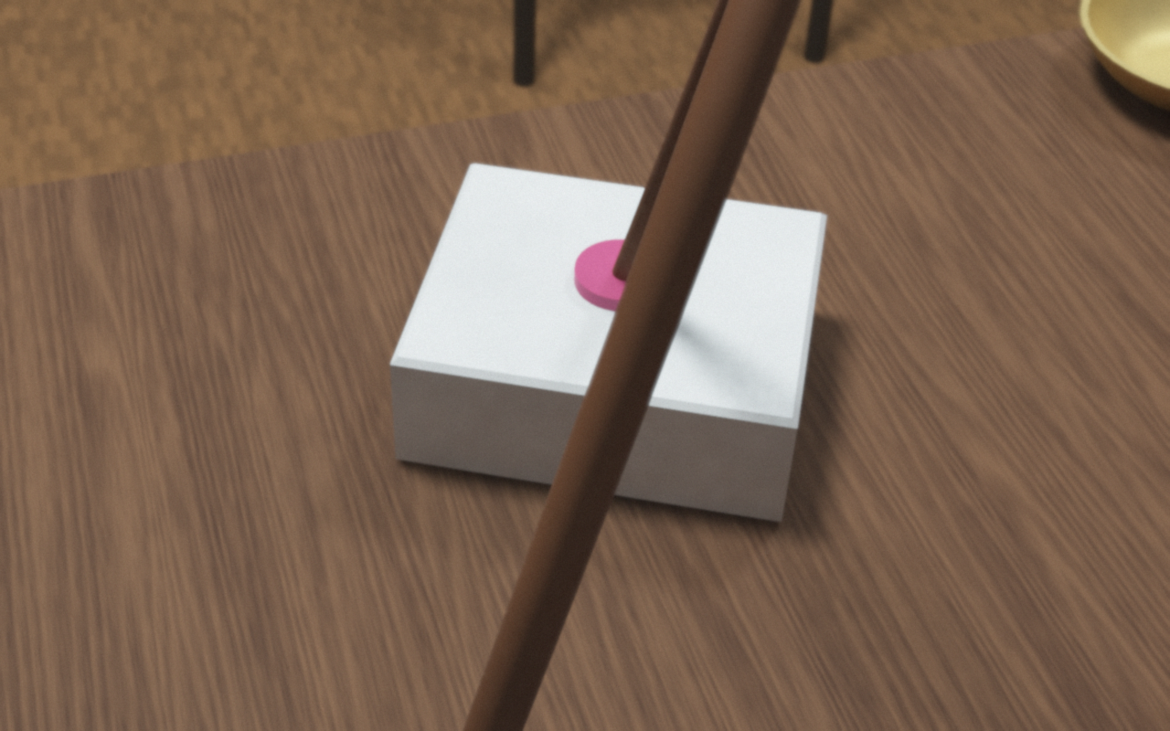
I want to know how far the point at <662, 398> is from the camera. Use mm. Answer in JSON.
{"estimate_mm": 498}
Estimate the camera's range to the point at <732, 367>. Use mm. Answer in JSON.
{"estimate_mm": 509}
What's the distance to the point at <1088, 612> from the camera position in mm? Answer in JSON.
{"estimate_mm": 502}
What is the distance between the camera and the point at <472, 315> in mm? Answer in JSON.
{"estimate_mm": 521}
